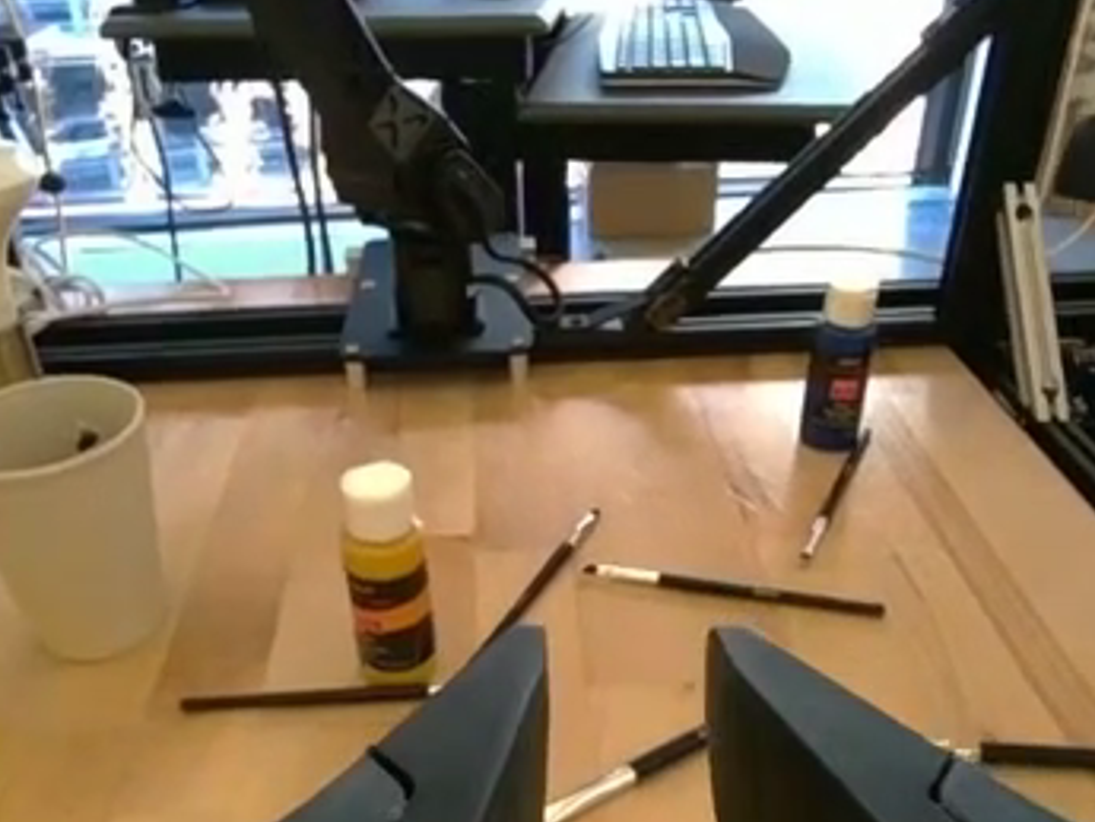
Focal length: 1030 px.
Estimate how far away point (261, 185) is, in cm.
329.9
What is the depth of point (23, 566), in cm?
42.7
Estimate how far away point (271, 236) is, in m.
3.16
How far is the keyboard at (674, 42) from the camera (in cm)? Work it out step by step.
Physical span ≈ 20.6 cm
Edges: (601, 42), (782, 42)
Span in the image = 782 - 601 = 181 px
Distance = focal length * physical span / span in the image = 1030 * 20.6 / 181 = 117.2 cm
